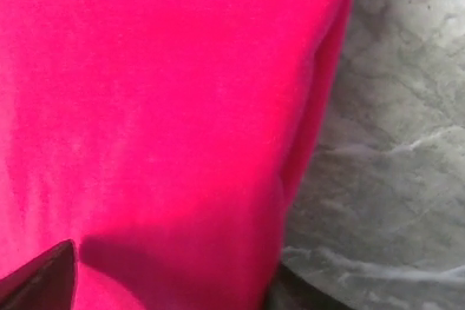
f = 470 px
The forward distance from the fingertips along the gripper's pointing direction to the pink cloth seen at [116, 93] is 22 millimetres.
The lateral shift required before the jaws line up with the pink cloth is 11 millimetres to the left.
